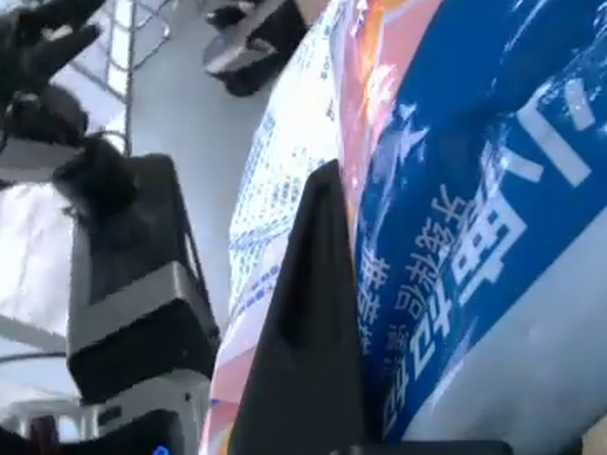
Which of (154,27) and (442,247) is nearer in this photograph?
(442,247)

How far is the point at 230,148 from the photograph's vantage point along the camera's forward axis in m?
2.195

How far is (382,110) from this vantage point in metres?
0.074

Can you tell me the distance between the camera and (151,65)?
3139 millimetres

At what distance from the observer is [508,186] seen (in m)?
0.058

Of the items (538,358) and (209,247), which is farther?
(209,247)

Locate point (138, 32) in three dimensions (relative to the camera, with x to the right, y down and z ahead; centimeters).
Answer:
(-107.2, -127.0, 349.6)

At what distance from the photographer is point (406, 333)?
2.94 inches

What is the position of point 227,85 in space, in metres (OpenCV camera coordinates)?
(-0.313, -0.590, 2.228)

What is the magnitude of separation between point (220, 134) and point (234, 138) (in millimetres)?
109

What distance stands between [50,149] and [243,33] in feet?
5.602

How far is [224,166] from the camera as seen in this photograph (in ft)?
7.107

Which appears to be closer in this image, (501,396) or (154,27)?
(501,396)

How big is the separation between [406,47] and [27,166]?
0.520 meters

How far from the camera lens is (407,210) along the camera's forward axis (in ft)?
0.228

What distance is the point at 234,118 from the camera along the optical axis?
2.295 meters

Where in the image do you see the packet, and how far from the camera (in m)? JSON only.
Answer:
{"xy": [583, 134], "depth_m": 0.054}
